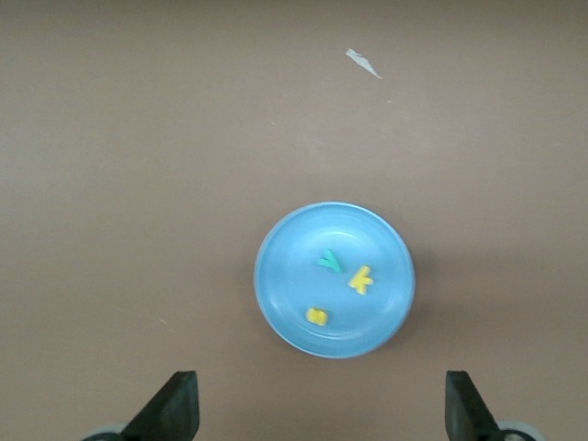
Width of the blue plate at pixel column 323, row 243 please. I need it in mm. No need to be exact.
Around 199 mm

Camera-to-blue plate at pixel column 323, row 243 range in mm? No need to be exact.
Around 539 mm

